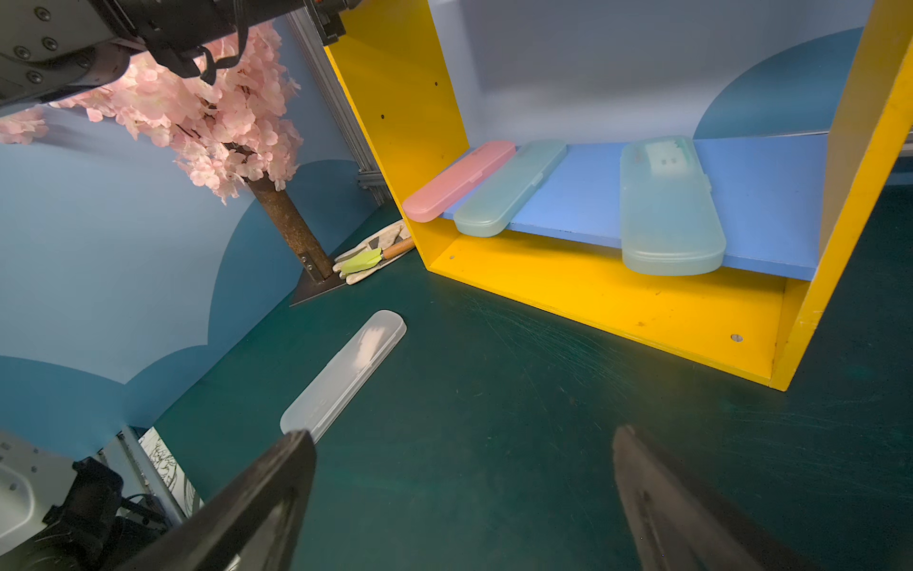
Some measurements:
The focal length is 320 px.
1. Would moving the gripper 20cm in its pointing direction leave it still before the counter pink case near (x=454, y=183)?
A. No B. Yes
B.
2. The blue case near (x=486, y=212): still ahead of the fingertips after they advance 40cm in the direction they face?
A. Yes B. No
B.
3. Is the counter pink case near (x=454, y=183) on the left or right of the gripper as seen in the photo?
A. left B. right
A.
